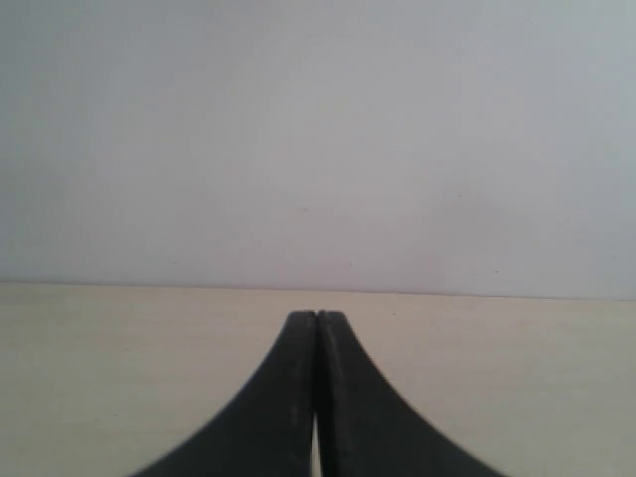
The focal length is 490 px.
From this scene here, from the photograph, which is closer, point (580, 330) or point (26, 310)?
point (26, 310)

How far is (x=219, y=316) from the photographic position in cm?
61.8

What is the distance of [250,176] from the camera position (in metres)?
0.635

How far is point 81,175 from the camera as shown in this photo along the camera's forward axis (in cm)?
59.7

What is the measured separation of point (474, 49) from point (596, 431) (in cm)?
43.8

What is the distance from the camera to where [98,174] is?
60.0 cm

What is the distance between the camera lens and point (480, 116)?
25.26 inches

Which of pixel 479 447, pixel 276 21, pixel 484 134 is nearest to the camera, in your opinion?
pixel 479 447

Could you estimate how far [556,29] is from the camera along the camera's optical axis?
1.979ft

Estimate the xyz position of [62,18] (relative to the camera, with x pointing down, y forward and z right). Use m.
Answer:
(-0.212, 0.530, -0.272)

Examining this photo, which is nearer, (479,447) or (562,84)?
(479,447)

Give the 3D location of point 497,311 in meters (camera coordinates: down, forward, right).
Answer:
(0.136, 0.701, 0.258)

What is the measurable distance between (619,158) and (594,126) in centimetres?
6.6

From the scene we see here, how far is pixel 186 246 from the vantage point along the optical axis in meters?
0.658

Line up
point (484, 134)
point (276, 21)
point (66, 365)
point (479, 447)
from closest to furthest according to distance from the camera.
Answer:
point (479, 447)
point (66, 365)
point (276, 21)
point (484, 134)

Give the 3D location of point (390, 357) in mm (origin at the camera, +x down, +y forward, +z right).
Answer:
(161, 562, 85)

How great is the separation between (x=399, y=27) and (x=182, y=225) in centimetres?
36.8

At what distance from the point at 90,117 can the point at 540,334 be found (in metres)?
0.623

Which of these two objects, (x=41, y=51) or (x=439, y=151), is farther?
(x=439, y=151)

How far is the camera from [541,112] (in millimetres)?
649

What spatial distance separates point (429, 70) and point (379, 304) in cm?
32.1

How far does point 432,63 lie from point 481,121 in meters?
0.105

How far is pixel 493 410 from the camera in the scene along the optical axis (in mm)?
485
